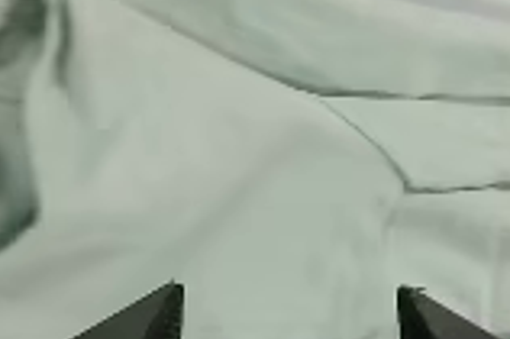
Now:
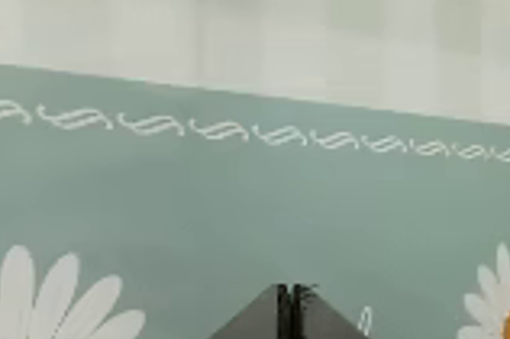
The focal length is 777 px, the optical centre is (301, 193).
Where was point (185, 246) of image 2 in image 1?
out of view
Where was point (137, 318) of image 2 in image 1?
out of view
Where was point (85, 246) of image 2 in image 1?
out of view
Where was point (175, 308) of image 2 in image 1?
out of view
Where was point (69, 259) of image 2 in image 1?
out of view
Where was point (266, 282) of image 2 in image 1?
out of view
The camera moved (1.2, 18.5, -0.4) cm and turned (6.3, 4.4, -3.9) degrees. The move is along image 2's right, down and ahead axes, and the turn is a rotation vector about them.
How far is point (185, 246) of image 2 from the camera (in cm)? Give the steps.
Match in image 1: out of view, so can't triangulate
Depth by eye: about 35.2 cm
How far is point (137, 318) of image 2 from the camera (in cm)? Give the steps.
Match in image 1: out of view, so can't triangulate
Depth by eye: about 33.7 cm
